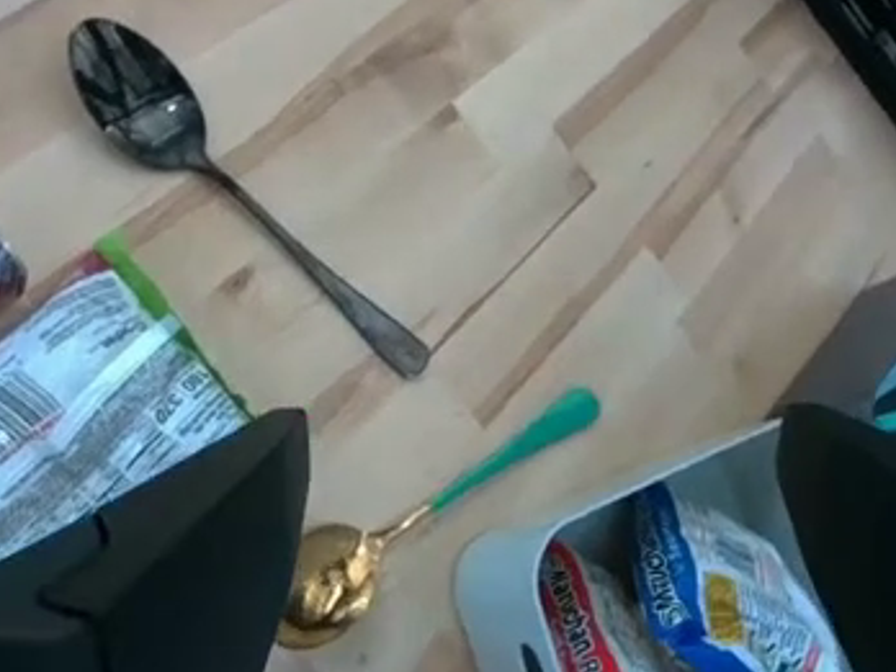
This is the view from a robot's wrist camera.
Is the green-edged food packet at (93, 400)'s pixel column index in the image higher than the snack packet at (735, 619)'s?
No
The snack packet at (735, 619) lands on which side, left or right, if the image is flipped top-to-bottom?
Right
